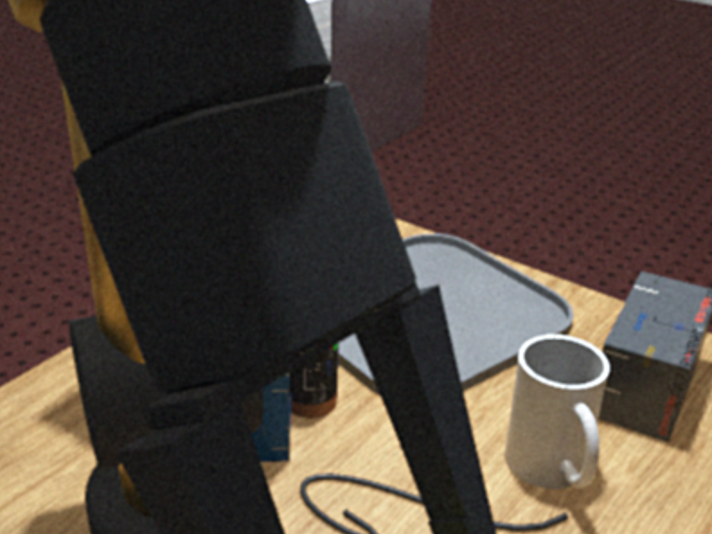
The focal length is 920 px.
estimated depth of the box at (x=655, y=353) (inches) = 30.2
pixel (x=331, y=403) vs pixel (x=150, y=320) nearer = pixel (x=150, y=320)
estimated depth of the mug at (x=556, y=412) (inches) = 27.6
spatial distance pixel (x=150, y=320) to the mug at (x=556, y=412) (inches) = 20.9
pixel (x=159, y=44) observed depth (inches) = 8.3
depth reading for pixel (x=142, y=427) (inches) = 22.8
